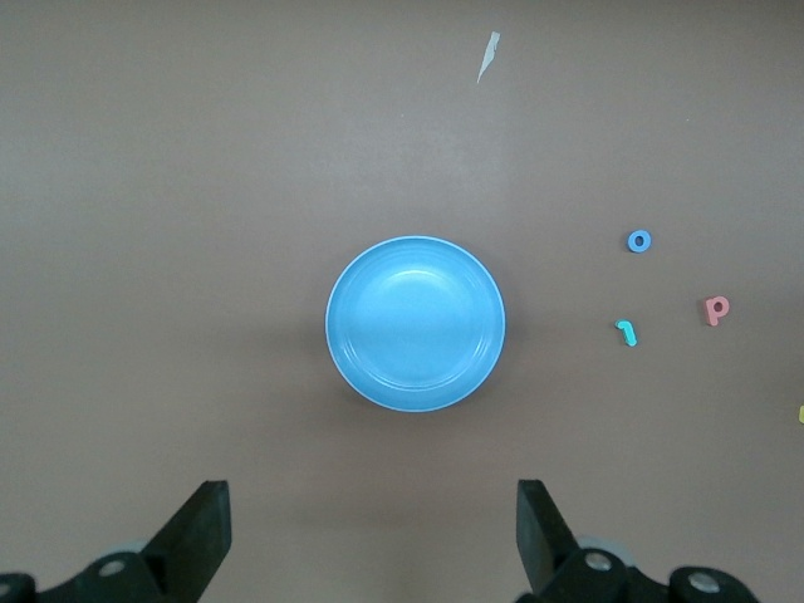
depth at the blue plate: 553 mm
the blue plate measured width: 197 mm
